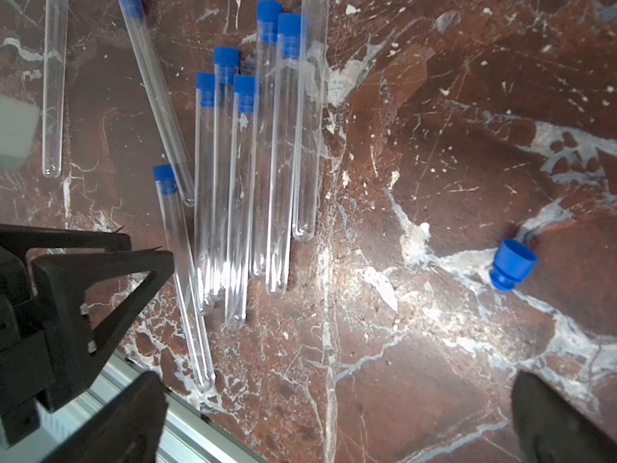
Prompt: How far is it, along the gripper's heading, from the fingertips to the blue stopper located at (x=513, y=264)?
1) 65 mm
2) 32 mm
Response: 1

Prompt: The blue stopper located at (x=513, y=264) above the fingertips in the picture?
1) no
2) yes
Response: 2

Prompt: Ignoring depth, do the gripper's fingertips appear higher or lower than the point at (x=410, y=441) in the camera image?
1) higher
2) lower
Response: 1

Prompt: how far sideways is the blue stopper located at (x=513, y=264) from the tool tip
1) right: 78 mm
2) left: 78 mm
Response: 1

